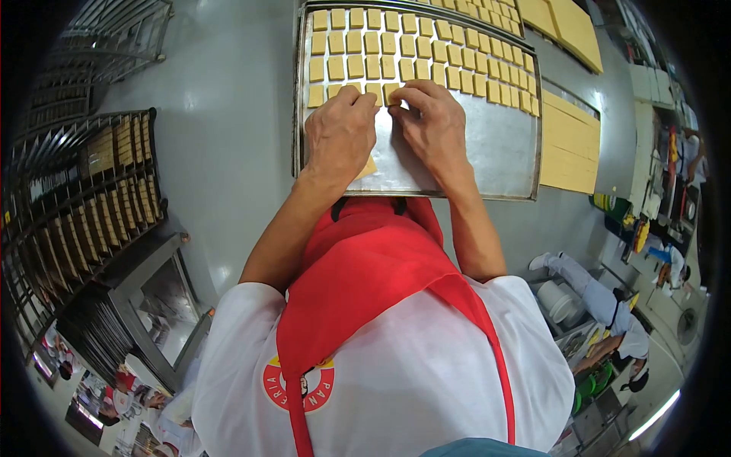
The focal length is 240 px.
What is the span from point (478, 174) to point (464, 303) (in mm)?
253

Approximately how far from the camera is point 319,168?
0.894 feet

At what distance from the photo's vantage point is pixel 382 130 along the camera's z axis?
1.060 ft

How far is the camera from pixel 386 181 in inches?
14.00

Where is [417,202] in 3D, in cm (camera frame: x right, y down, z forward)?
(15.0, -8.6, 57.4)

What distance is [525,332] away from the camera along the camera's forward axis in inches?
8.44

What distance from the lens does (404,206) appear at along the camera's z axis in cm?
47.9

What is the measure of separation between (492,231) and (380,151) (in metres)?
0.21

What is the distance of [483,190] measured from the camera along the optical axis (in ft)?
1.20

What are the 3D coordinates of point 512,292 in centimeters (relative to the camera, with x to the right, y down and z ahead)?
(23.0, 8.3, 28.8)

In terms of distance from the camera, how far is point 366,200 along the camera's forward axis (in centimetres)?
48.5

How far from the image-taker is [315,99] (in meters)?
0.29

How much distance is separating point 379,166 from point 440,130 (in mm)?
123

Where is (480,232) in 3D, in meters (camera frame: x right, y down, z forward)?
(0.183, -0.005, 0.314)

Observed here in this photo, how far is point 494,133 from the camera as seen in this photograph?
329 mm

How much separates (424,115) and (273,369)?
313 millimetres
